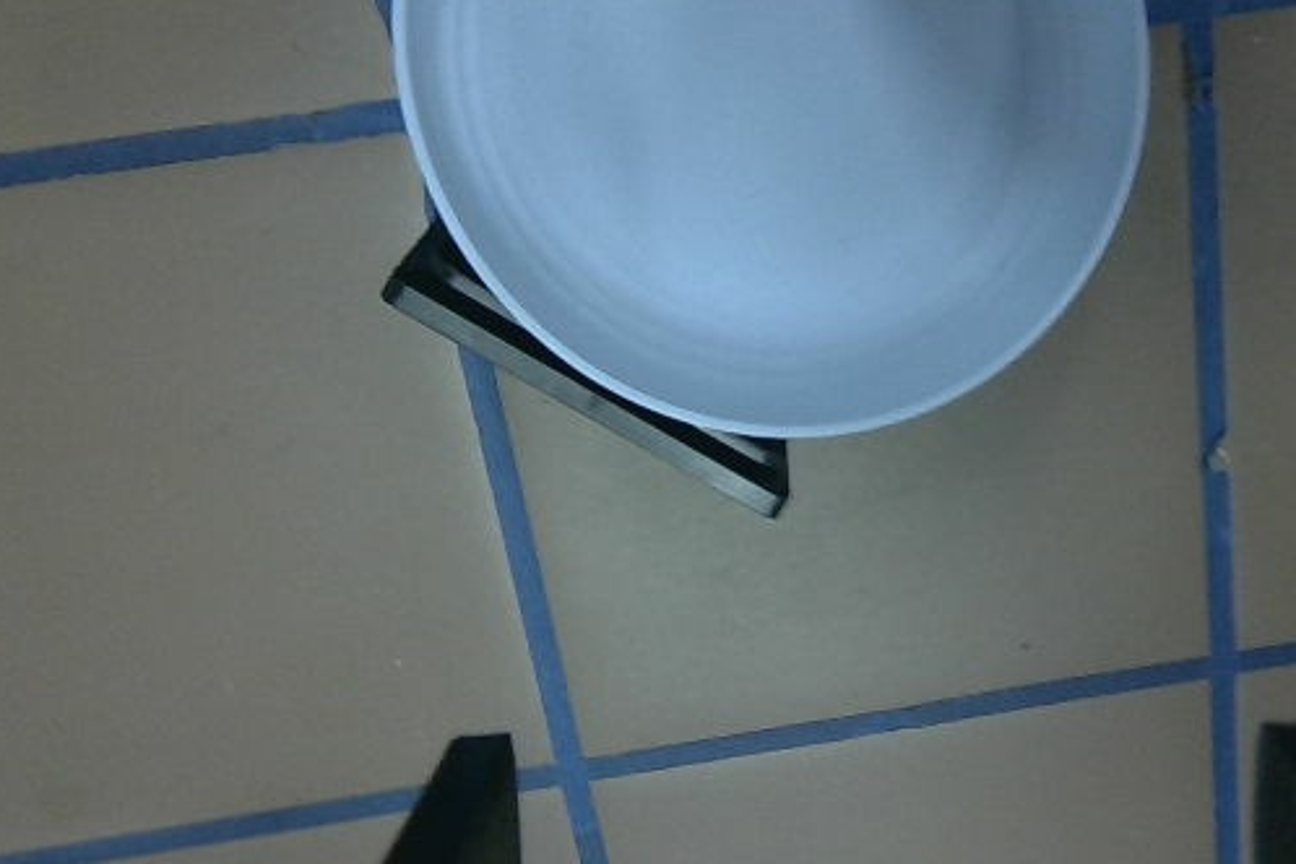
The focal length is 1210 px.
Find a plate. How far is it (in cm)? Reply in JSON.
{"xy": [771, 11], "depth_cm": 35.0}
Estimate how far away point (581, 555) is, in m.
0.413
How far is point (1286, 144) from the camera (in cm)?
39.2
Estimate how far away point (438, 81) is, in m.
0.305
